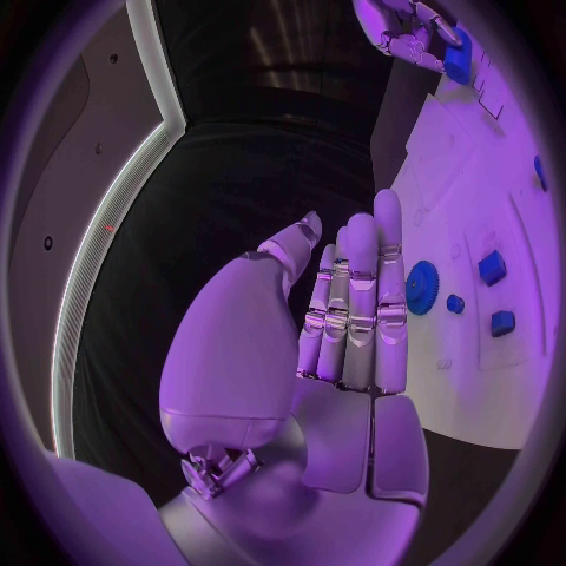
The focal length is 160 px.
Ranking the spot at (166, 252) and the spot at (377, 150) by depth, the farther comes out as the spot at (166, 252).
When the spot at (348, 110) and the spot at (409, 179) are compared by camera distance, the farther is the spot at (348, 110).
Relative to the camera, the spot at (344, 191) sits at a depth of 80.2 cm.
The spot at (333, 107) has a depth from the camera of 81.6 cm.
The spot at (302, 169) has a depth from the camera of 84.5 cm.
